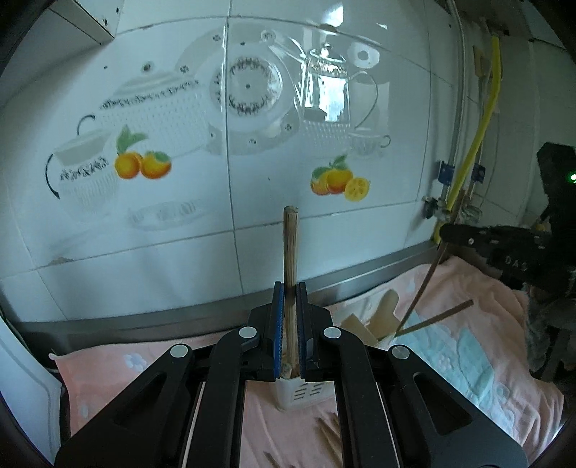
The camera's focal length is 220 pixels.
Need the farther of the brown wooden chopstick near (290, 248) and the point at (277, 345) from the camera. The brown wooden chopstick near (290, 248).
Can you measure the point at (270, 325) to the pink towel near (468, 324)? Approx. 51.6 cm.
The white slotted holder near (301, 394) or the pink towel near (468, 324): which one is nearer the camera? The white slotted holder.
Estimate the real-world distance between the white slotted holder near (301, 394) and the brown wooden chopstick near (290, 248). Approx. 21.9 cm.
